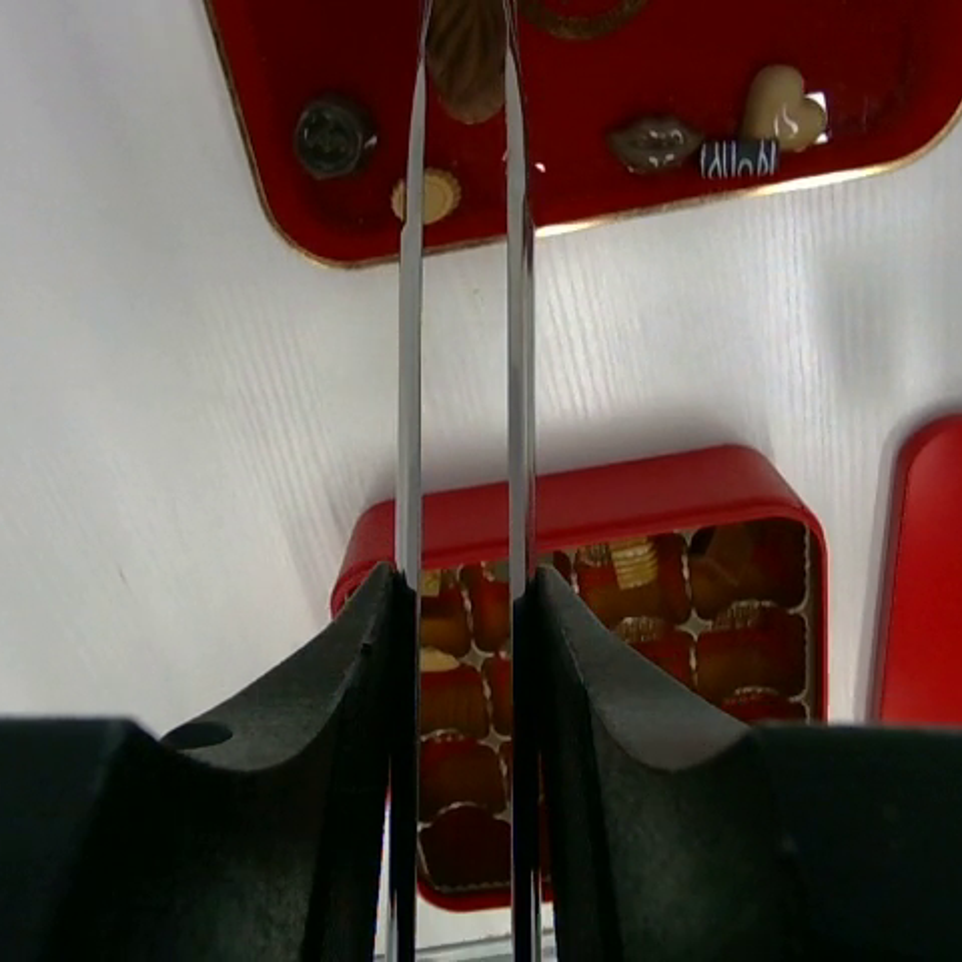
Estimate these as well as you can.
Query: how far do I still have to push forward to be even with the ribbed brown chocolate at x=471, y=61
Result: Close to 3.0 inches.
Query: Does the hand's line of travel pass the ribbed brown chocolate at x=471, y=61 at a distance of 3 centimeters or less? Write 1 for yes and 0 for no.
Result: 0
